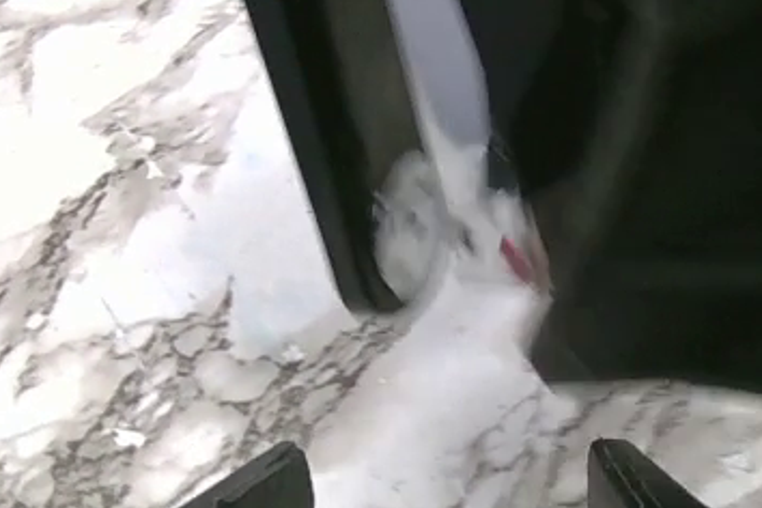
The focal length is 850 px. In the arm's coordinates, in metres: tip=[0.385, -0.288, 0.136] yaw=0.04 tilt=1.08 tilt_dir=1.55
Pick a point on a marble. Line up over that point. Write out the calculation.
Marble: at (65, 300)
Spot straight below the gripper: (423, 489)
Gap right in the image ≈ -0.113 m
Gap up in the image ≈ 0.059 m
Image right, in the arm's axes = (cos(yaw), sin(yaw)) = (cos(0.04), sin(0.04)) = (0.999, 0.040)
Image up, in the arm's axes = (-sin(yaw), cos(yaw)) = (-0.040, 0.999)
Move = gap right × image right + gap up × image up = -0.113 × (0.999, 0.040) + 0.059 × (-0.040, 0.999) = (-0.115, 0.054) m
Goal = tip + move = (0.385, -0.288) + (-0.115, 0.054) = (0.270, -0.234) m
Distance to move = √((-0.115)² + 0.054²) = 0.127 m
Lined up before the move (within 0.02 m)? 0.127 ≥ 0.02, so no
